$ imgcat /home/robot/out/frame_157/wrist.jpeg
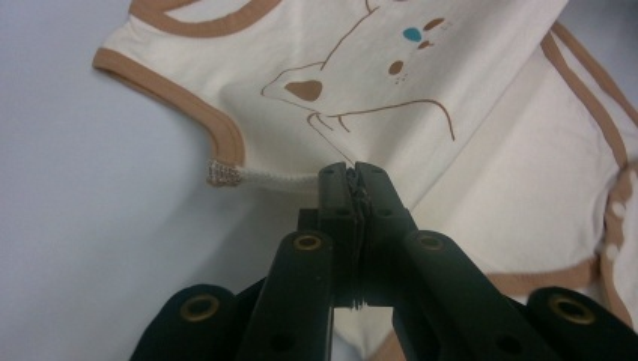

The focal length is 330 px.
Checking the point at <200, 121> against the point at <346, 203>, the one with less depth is the point at <346, 203>.
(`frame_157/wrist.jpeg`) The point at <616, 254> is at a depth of 17.5 cm.
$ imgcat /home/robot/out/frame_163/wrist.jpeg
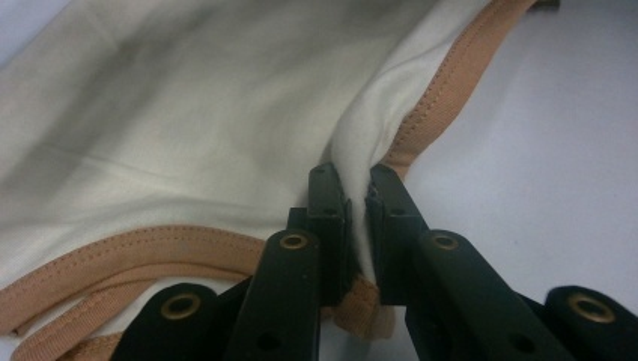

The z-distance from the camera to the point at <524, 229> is 9.9 cm.
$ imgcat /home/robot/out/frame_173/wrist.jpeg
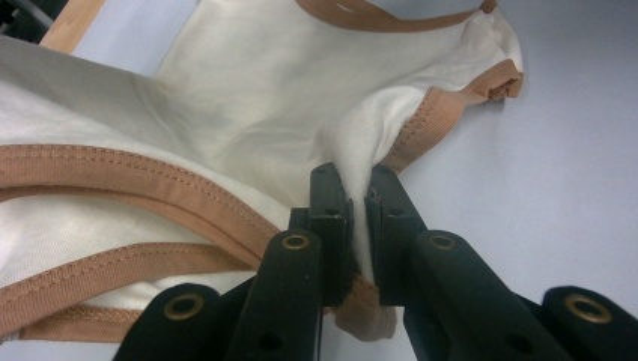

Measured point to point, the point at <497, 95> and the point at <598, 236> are 7.7 cm apart.
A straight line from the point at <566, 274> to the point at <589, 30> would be 13.2 cm long.
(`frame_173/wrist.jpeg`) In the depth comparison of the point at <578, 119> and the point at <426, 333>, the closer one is the point at <426, 333>.
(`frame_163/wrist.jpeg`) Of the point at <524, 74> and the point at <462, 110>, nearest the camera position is the point at <462, 110>.
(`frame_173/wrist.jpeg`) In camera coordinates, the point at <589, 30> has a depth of 17.3 cm.
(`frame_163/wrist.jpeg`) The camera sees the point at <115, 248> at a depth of 9.4 cm.
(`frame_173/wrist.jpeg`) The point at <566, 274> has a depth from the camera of 13.3 cm.
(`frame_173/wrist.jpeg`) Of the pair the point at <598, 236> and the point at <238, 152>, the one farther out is the point at <238, 152>.
